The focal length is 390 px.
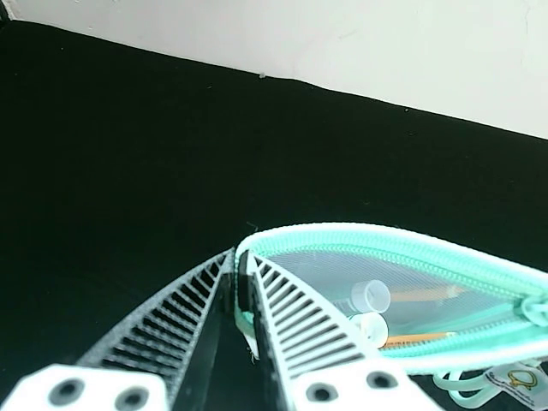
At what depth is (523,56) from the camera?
473 mm

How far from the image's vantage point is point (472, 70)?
19.61 inches

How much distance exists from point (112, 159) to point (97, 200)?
51mm

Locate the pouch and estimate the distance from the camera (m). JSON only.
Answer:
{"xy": [428, 277], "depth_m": 0.173}

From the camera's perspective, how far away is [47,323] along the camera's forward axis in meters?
0.348

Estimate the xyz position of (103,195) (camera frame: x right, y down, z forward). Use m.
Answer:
(-0.179, -0.012, 0.406)

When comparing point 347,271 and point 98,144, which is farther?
point 98,144

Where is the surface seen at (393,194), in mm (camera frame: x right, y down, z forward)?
(140, -15, 454)

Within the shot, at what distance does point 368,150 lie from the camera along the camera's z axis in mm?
468

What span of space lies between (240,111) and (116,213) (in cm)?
18.7

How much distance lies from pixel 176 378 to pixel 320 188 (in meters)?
0.378

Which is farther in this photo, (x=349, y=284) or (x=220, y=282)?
(x=349, y=284)

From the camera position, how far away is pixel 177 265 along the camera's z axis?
386 mm

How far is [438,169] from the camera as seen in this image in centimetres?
46.7

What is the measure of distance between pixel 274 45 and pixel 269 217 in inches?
10.11

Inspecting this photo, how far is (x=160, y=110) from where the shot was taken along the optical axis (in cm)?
46.1

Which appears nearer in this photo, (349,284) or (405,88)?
(349,284)

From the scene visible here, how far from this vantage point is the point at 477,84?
506mm
